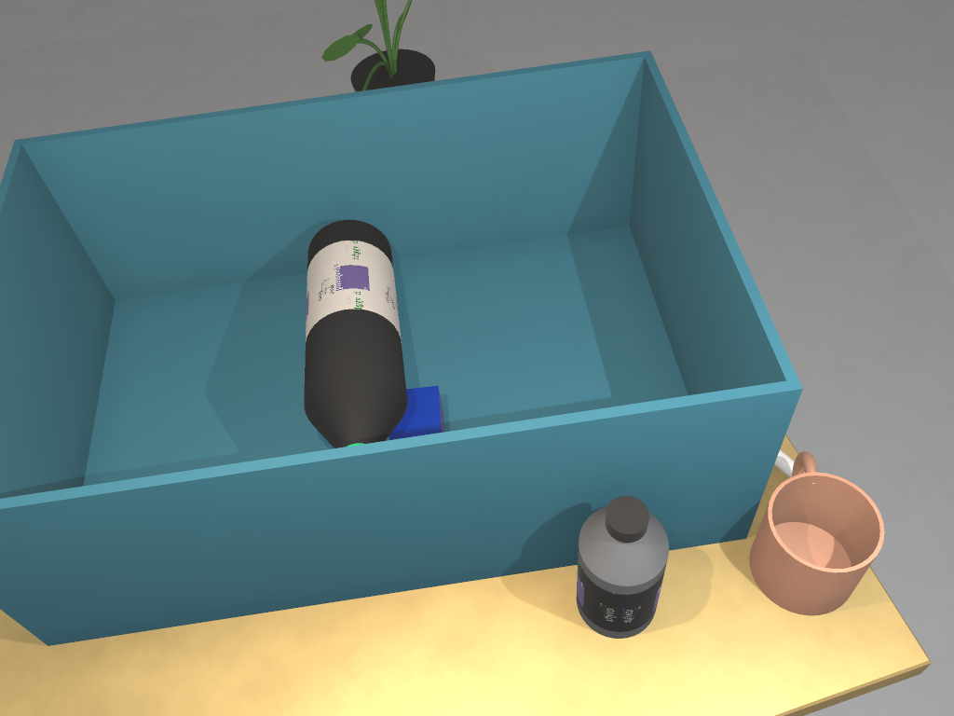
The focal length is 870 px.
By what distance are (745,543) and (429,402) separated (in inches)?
11.94

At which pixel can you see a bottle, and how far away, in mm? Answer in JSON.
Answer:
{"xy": [620, 568], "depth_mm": 619}

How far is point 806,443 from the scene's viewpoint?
5.532 ft

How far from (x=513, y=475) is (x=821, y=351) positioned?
139.1 centimetres

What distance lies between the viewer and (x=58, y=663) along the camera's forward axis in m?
0.73

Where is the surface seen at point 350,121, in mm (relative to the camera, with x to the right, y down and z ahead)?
(-120, -225, 832)

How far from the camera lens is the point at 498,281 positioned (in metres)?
0.95

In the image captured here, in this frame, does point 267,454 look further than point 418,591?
Yes

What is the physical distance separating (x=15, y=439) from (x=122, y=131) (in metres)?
0.30

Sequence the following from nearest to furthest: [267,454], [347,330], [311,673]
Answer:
[311,673] → [347,330] → [267,454]

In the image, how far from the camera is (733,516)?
712 millimetres

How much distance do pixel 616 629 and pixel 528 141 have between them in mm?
475

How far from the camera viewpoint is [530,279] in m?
0.95

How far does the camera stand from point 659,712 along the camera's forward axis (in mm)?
668

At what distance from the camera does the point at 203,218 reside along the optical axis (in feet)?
2.96

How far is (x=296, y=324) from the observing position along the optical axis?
0.93 meters

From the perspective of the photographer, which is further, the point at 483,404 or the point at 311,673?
the point at 483,404

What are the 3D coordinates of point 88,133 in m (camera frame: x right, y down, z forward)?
(-0.359, -0.207, 0.807)
